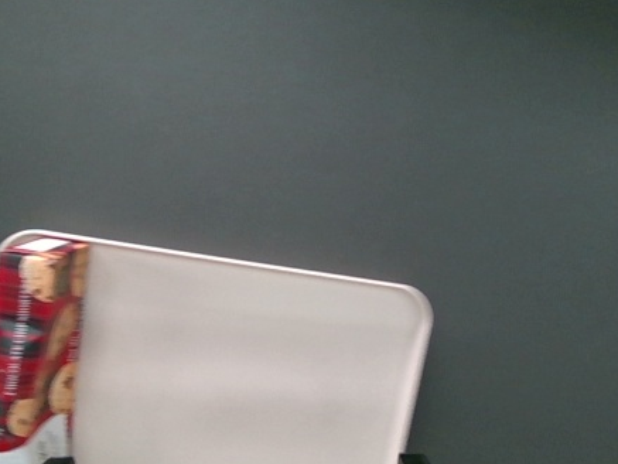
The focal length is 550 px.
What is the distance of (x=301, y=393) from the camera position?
0.479 m

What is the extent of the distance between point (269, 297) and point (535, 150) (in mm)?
266

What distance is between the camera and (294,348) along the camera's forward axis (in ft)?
1.557

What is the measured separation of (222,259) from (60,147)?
158mm

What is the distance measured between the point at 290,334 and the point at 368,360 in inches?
2.91

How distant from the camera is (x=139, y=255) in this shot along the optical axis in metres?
0.448

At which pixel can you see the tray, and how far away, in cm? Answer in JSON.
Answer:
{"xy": [243, 388], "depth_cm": 47.1}

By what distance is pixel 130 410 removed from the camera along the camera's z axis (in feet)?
1.495

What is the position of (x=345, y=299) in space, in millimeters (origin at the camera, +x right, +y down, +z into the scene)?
(31, 59, 478)

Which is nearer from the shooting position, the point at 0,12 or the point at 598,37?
the point at 0,12

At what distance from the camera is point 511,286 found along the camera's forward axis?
507 millimetres

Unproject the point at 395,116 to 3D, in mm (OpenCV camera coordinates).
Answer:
(72, -96, 477)

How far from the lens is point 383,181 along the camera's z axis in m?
0.480

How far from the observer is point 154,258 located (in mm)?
451

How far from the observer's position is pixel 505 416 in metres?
0.515

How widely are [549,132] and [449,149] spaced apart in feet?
0.304

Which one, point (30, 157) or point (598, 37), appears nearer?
point (30, 157)
